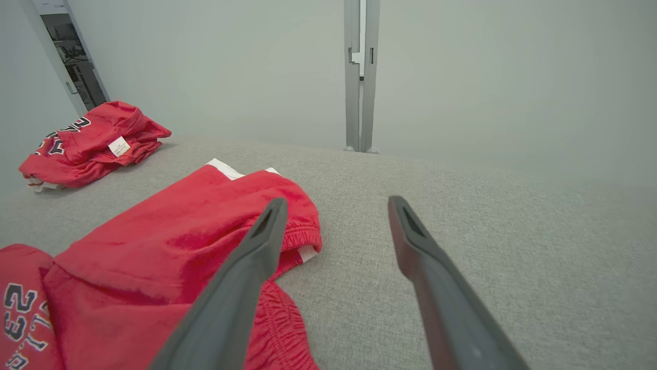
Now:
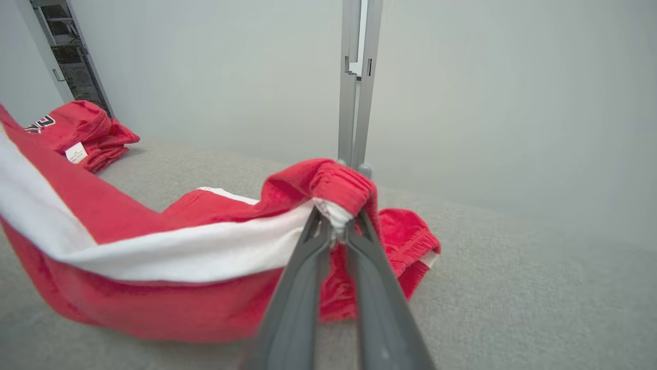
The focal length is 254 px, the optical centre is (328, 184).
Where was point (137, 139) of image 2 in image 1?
[169, 133]
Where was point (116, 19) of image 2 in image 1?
[122, 32]
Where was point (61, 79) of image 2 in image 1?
[74, 92]
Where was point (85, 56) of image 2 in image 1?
[89, 71]
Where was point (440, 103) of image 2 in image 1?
[438, 82]
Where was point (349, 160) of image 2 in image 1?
[356, 143]
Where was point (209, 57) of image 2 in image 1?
[217, 60]
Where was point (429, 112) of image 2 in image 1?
[429, 91]
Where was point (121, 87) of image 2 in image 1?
[129, 97]
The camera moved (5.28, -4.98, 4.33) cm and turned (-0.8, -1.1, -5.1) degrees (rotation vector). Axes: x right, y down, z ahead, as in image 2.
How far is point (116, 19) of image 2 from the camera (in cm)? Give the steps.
In image 1: (122, 32)
Lens distortion: too large to triangulate
Depth ≈ 74.4 cm
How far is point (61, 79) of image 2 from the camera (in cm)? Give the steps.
In image 1: (74, 92)
Lens distortion: too large to triangulate
Depth ≈ 70.1 cm
